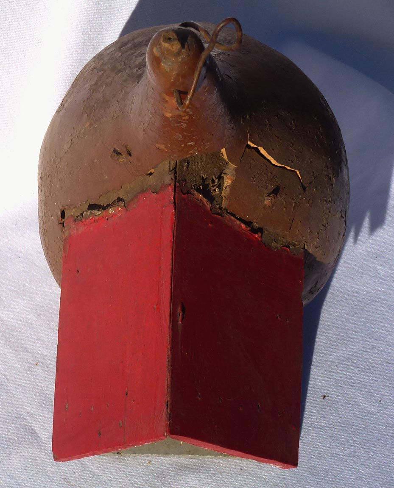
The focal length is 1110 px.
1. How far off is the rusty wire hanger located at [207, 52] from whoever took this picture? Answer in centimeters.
61.3 cm
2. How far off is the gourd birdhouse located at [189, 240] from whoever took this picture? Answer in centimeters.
68.1 cm
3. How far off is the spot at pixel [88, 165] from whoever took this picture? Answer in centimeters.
72.3 cm
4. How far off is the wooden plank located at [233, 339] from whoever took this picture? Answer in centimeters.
69.9 cm
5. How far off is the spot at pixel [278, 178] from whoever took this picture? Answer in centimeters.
71.4 cm
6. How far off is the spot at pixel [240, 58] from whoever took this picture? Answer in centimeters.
74.5 cm
